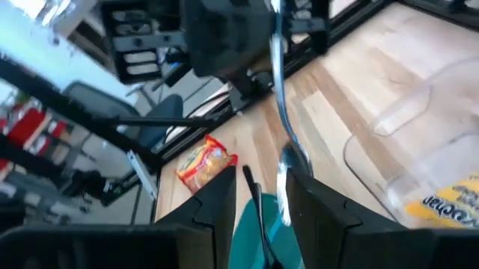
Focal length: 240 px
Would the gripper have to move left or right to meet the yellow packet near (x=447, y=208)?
right
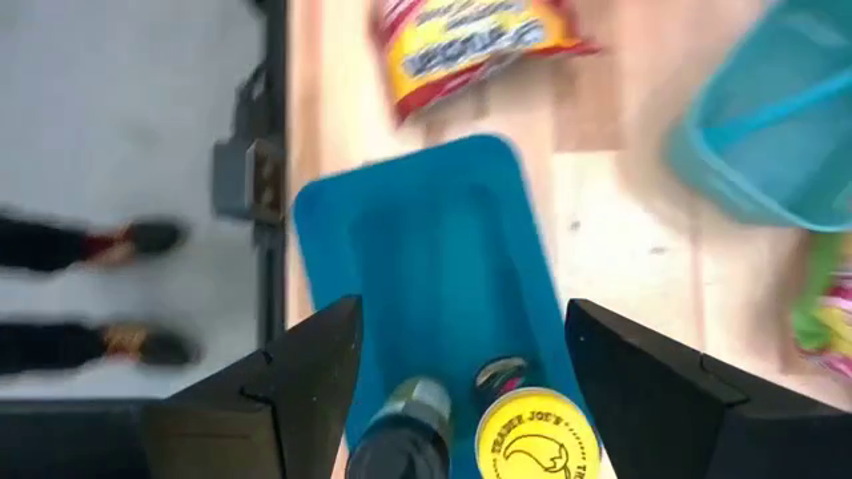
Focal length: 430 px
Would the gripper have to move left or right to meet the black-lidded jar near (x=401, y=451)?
left
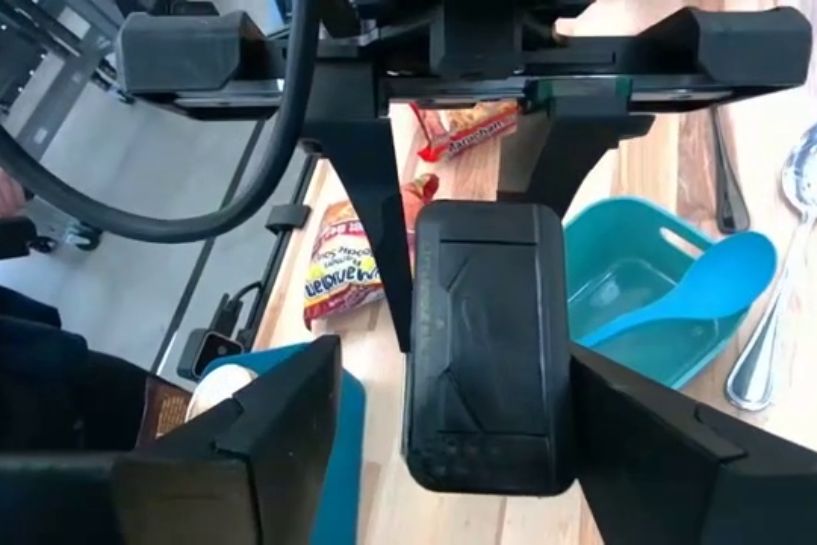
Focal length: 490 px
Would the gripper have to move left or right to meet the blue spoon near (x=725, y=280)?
right
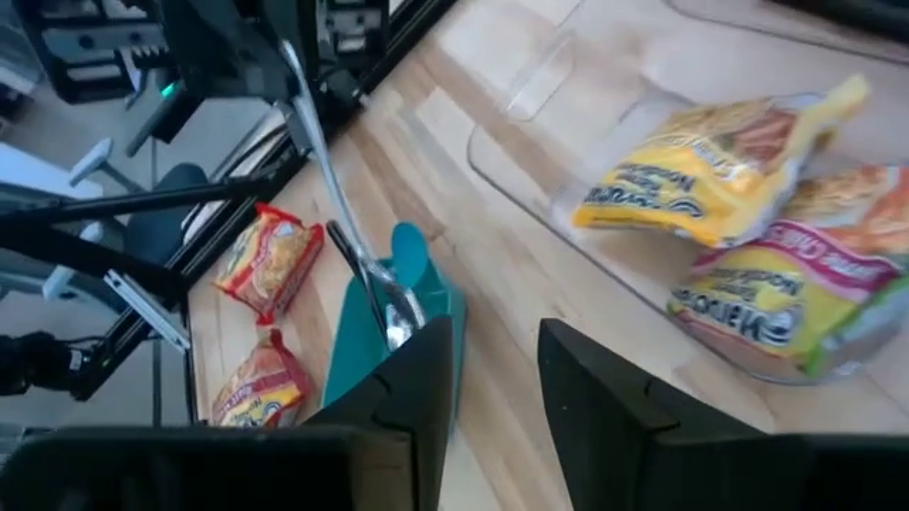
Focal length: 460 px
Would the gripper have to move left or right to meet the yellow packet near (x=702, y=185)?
right
